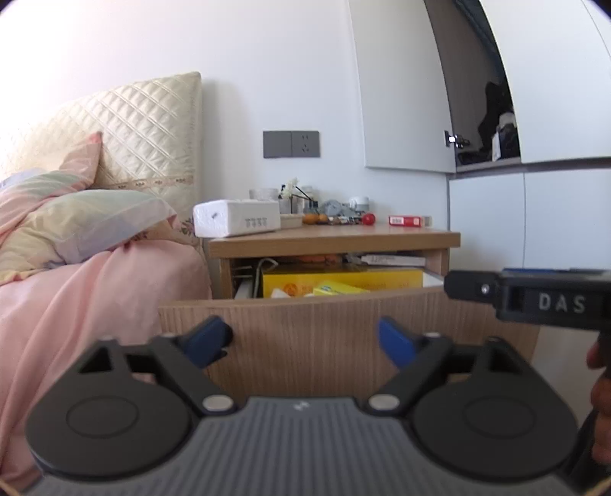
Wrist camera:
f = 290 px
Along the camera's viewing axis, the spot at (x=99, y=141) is 58.9cm out.
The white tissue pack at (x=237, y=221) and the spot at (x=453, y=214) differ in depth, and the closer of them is the white tissue pack at (x=237, y=221).
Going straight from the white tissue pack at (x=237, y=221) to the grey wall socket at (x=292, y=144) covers 47.8cm.
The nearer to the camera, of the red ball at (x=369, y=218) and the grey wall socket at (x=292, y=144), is the red ball.
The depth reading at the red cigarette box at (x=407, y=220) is 57.1cm.
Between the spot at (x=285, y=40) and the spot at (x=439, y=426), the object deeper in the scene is the spot at (x=285, y=40).
